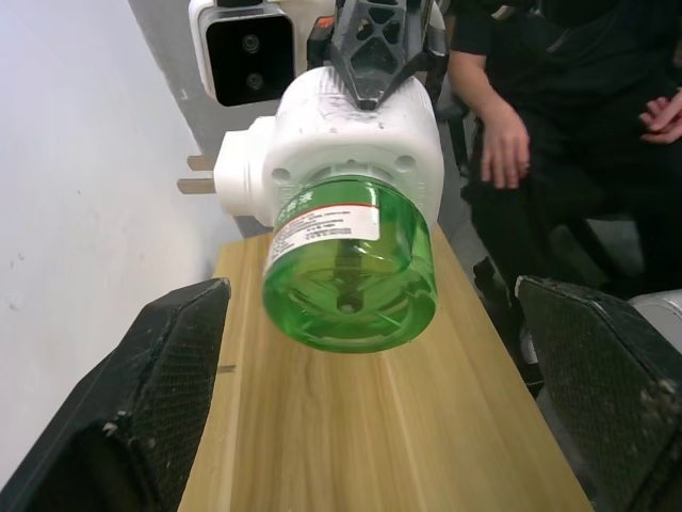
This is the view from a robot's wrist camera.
Q1. Which is closer to the camera if you compare pixel (119, 347) and the bottle at (348, 268)?
A1. pixel (119, 347)

Q2. Which is closer to the camera if you compare pixel (364, 245) and pixel (488, 490)?
A2. pixel (364, 245)

Q3. Which is closer to the camera if you compare pixel (275, 261) and pixel (574, 233)?
A3. pixel (275, 261)

Q4. Which is closer to the camera if you compare pixel (581, 116) and pixel (165, 486)?
A4. pixel (165, 486)

Q5. In three-dimensional space, how far apart are the bottle at (348, 268) and pixel (364, 245) in millimeters? Just the number.
A5. 6

Q6. Compute the norm of the vector from pixel (165, 486) to pixel (119, 347). (in millimeters) Just the number.
A6. 23

Q7. Kindly provide the distance between pixel (488, 490) and pixel (275, 261). (in millimeters) Just the number.
A7. 275

